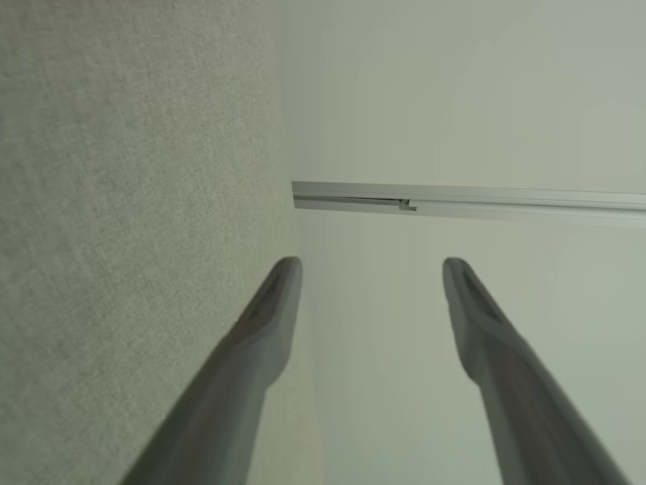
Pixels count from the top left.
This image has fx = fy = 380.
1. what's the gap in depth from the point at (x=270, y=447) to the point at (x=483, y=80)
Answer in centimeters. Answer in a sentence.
The point at (x=483, y=80) is farther from the camera than the point at (x=270, y=447) by 22.8cm.
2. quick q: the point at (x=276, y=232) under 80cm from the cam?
yes
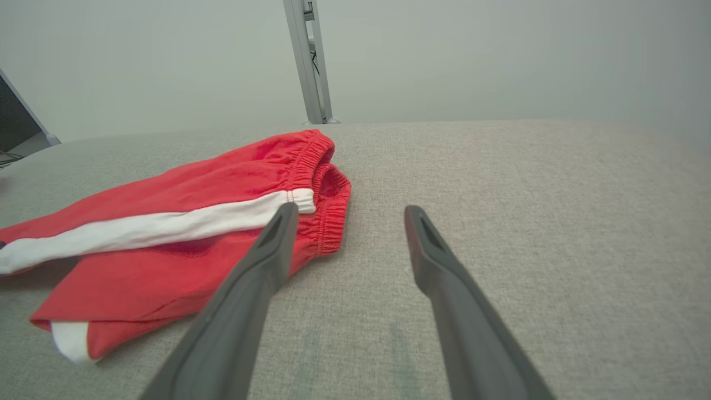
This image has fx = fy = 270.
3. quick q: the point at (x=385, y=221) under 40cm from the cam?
yes
